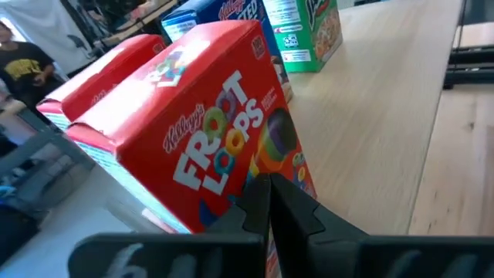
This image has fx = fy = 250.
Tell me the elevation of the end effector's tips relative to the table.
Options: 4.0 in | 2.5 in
2.5 in

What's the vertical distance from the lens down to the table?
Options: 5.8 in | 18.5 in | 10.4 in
5.8 in

